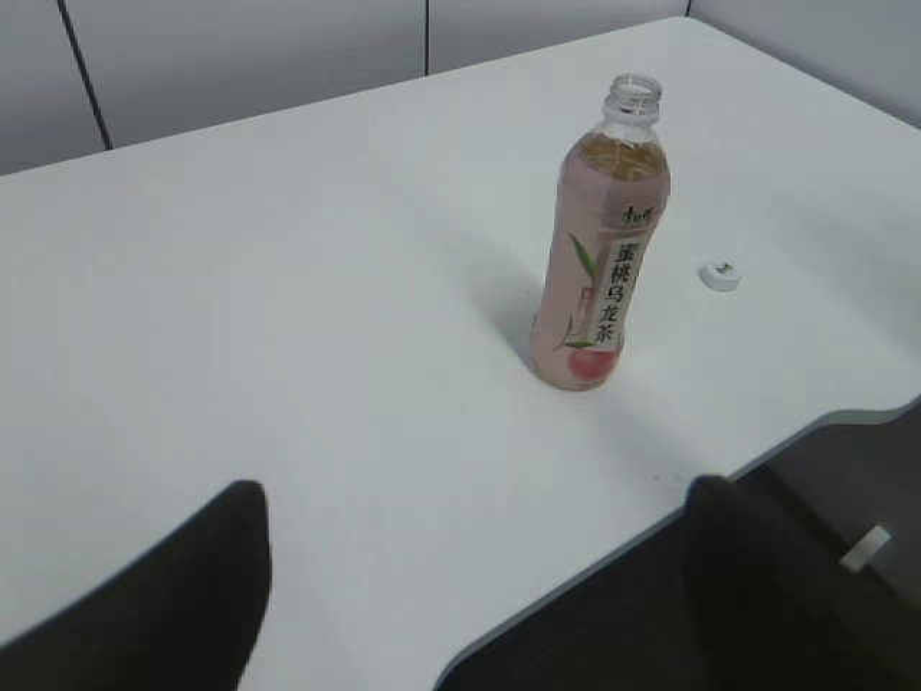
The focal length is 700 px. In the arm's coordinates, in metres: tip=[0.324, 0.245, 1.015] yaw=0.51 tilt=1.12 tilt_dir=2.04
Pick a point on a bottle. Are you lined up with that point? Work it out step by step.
Bottle: at (615, 180)
Going straight down, the gripper lands: below the image
Offset right in the image: about 0.072 m
Offset up in the image: about 0.214 m
Image right, in the arm's axes = (cos(yaw), sin(yaw)) = (cos(0.51), sin(0.51)) = (0.873, 0.488)
Image up, in the arm's axes = (-sin(yaw), cos(yaw)) = (-0.488, 0.873)
Move = offset right * image right + offset up * image up = 0.072 * (0.873, 0.488) + 0.214 * (-0.488, 0.873) = (-0.042, 0.222) m
Goal = tip + move = (0.324, 0.245) + (-0.042, 0.222) = (0.282, 0.467) m
Length of the move = sqrt((-0.042)^2 + 0.222^2) = 0.226 m
Lined up (within 0.02 m)? 0.226 >= 0.02, so no
